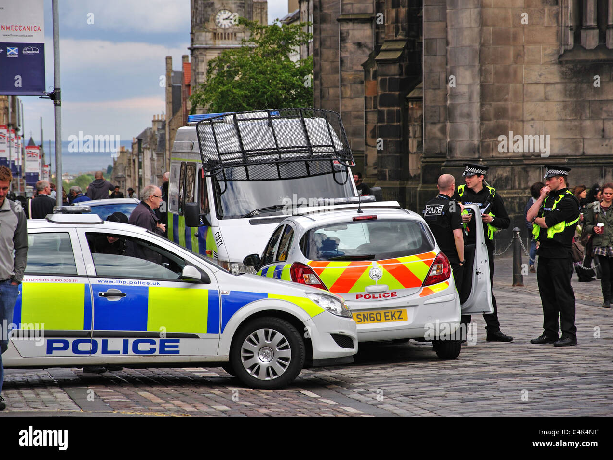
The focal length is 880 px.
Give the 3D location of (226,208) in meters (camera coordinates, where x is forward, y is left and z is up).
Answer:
(12.67, 1.14, 0.31)

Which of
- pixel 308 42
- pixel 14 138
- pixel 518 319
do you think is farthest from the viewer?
pixel 308 42

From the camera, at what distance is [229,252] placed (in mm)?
11674

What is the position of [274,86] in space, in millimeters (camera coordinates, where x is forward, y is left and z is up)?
(57410, 2065, 9326)

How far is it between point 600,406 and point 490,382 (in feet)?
4.52

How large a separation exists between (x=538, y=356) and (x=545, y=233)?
153 centimetres

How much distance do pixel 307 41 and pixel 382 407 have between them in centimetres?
5708

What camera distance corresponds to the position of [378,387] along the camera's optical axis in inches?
320

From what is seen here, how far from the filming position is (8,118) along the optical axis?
222 feet

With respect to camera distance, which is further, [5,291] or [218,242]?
[218,242]

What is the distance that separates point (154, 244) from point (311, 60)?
52909 mm

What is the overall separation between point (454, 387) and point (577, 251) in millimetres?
8514

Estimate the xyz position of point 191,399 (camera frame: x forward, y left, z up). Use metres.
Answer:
(7.44, 0.97, -1.43)

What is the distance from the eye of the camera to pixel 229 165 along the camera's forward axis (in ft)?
42.6

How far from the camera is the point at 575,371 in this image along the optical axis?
852 cm

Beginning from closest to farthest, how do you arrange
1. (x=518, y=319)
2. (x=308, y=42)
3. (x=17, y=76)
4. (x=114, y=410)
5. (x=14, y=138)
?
(x=114, y=410), (x=518, y=319), (x=17, y=76), (x=14, y=138), (x=308, y=42)

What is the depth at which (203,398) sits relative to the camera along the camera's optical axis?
7.50 meters

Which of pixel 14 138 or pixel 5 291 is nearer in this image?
pixel 5 291

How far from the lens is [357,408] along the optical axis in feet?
23.5

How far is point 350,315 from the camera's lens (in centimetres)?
834

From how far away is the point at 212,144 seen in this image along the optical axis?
44.1ft

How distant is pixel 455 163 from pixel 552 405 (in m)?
15.6
